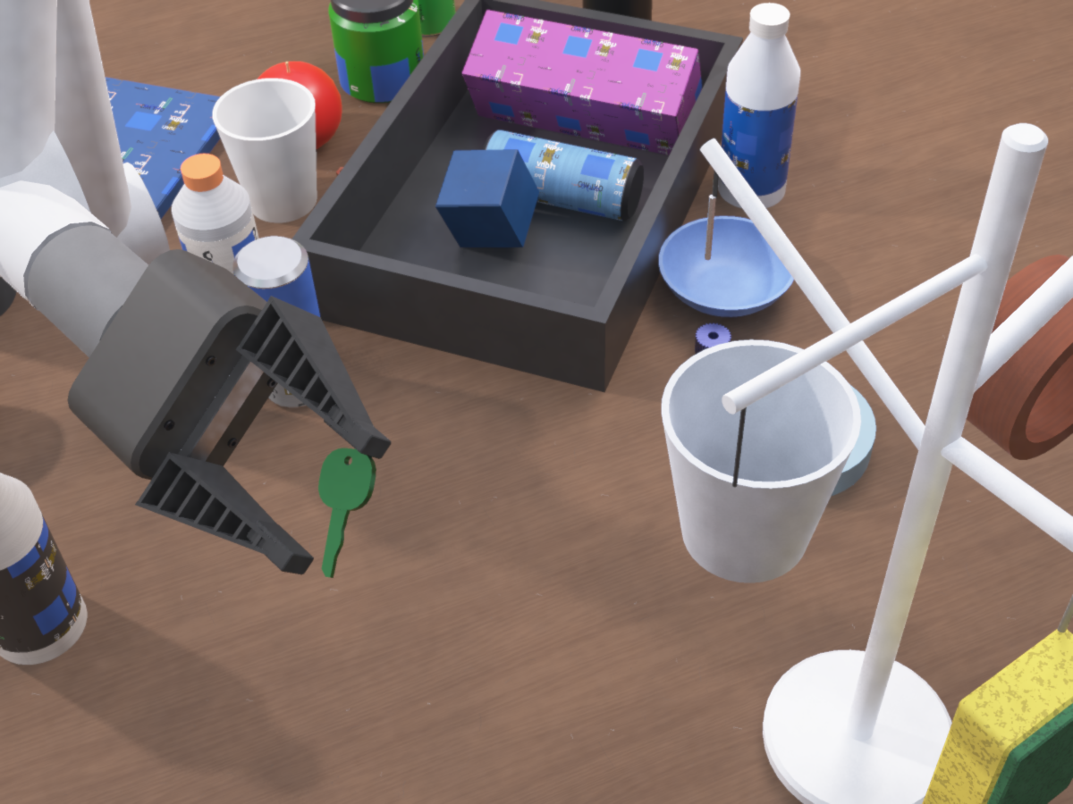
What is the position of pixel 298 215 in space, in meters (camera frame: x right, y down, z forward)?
(-0.206, -0.162, 1.230)

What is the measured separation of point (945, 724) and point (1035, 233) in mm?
493

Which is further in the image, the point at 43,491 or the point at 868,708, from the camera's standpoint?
the point at 43,491

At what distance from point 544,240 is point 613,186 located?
7.5 cm

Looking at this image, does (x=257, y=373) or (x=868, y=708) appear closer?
(x=257, y=373)

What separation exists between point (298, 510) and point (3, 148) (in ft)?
1.283

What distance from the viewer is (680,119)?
4.015 feet

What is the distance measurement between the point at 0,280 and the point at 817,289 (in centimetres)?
73.4

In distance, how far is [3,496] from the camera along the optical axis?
854mm

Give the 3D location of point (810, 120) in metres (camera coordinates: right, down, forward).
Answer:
(0.252, -0.259, 1.303)

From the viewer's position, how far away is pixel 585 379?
1083 mm

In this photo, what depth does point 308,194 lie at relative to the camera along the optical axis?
4.007ft

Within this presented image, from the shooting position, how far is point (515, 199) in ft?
3.789

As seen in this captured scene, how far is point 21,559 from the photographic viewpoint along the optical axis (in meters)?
0.869

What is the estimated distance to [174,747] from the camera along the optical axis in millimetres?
896

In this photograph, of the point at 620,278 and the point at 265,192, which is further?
the point at 265,192

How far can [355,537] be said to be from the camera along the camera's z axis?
1.001 meters
